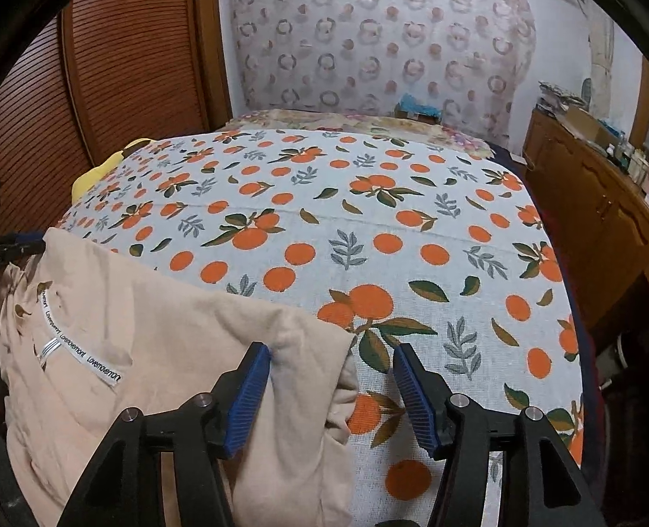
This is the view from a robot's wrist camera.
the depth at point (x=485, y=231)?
21.6 cm
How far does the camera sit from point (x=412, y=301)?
16.7 cm
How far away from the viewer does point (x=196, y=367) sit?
12.4 cm
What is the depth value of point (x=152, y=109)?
83.1 cm
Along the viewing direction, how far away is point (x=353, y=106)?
176.8 cm
